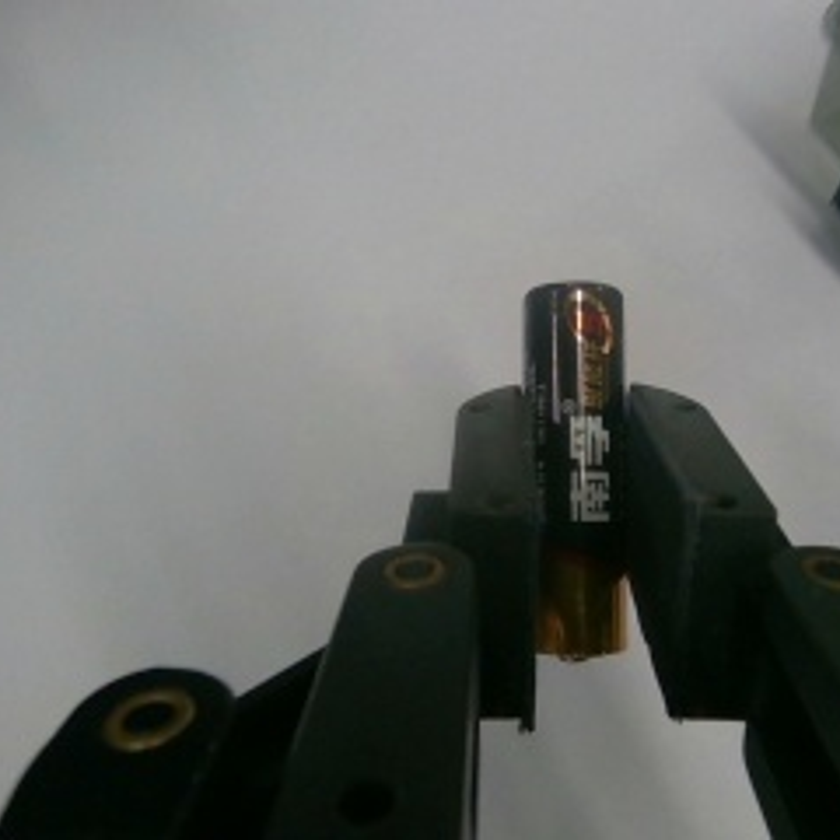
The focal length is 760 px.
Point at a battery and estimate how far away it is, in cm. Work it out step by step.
Position in the image: (572, 309)
Edge pixels: (575, 281), (575, 659)
Size in pixels = 659 − 281 = 378 px
Actual size ≈ 4.6 cm
Depth = focal length × actual size ÷ size in pixels = 760 × 4.6 ÷ 378 = 9.2 cm
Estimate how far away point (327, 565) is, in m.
0.174
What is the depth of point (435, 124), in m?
0.208
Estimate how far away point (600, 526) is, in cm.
9.2
